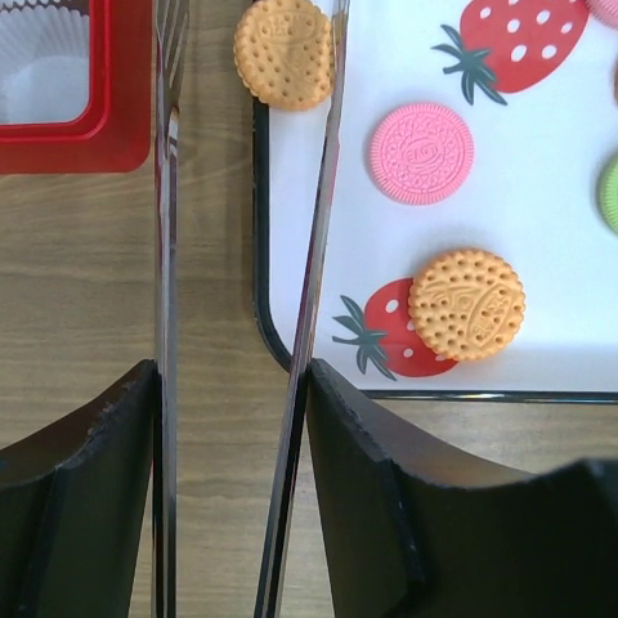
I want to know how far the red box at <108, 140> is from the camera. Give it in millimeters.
204 mm.
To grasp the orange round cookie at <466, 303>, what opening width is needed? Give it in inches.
1.9 in.
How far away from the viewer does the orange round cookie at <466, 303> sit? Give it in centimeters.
21.3 cm.
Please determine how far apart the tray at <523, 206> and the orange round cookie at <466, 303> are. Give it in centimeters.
5.2 cm.
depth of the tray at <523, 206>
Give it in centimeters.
22.0 cm.
